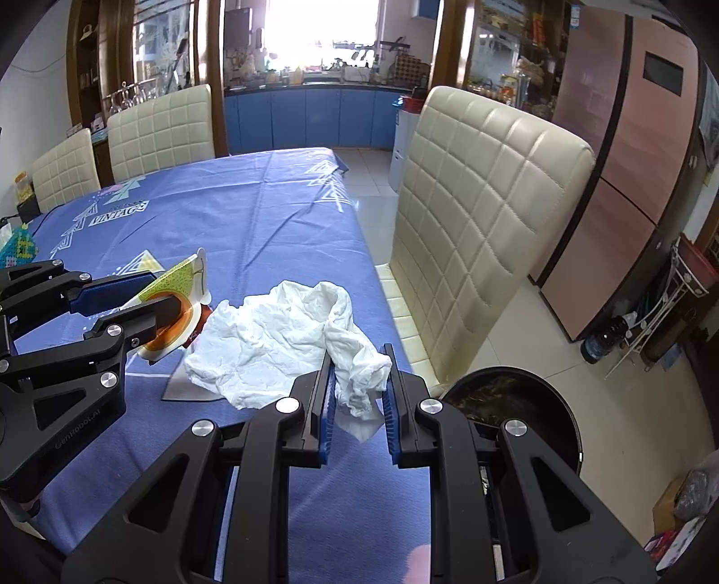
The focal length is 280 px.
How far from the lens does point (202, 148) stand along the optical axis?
65.9 cm

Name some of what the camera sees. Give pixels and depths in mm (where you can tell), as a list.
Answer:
- crumpled white tissue [279,342]: 126 mm
- cream quilted chair [477,234]: 376 mm
- pixel-patterned tissue box [18,247]
- black round trash bin [530,404]: 302 mm

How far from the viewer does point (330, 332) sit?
0.354ft

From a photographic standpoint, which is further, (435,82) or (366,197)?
(366,197)

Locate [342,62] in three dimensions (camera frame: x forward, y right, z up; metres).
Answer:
(2.466, -0.191, 2.664)

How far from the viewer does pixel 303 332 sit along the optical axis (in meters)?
0.128

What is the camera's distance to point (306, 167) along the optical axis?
0.506m

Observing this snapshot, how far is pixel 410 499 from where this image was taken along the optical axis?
0.486 feet

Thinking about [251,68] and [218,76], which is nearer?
[218,76]

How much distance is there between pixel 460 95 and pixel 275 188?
1.223 feet

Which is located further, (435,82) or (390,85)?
(390,85)

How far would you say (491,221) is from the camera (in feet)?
1.114

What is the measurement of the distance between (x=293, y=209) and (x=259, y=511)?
0.390m

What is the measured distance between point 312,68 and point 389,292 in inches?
126.40

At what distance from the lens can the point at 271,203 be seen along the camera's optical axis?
398mm

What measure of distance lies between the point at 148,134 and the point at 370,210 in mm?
1533

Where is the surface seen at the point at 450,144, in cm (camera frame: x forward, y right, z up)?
(42.6, 16.3, 25.5)

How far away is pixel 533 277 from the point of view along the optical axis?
144.3cm
